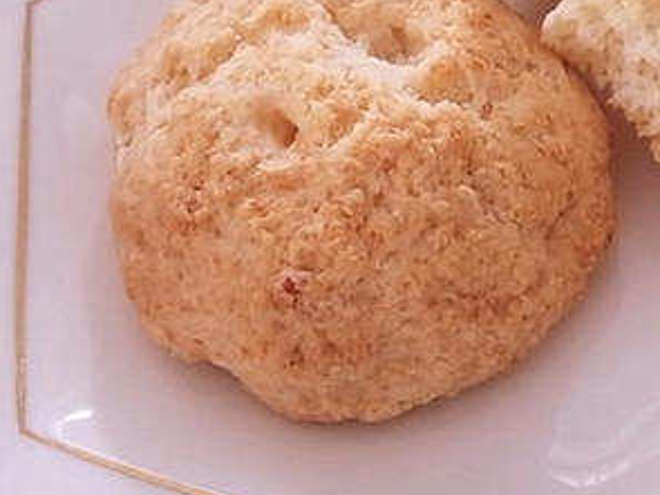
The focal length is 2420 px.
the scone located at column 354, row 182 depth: 31.4 centimetres
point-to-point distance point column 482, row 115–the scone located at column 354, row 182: 2.2 centimetres
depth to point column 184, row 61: 33.7 centimetres
